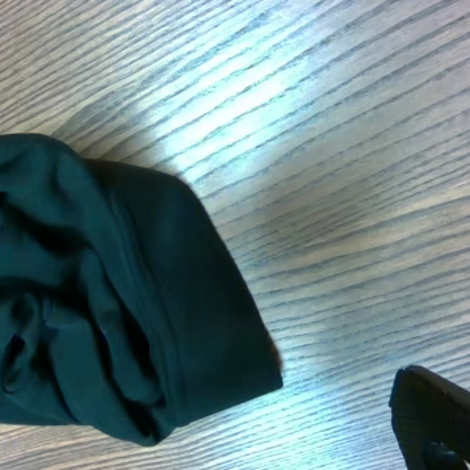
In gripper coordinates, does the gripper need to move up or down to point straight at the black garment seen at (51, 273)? Down.
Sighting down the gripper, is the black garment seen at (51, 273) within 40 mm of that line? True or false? False.
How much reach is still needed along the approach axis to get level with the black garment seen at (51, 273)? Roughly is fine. 140 mm.
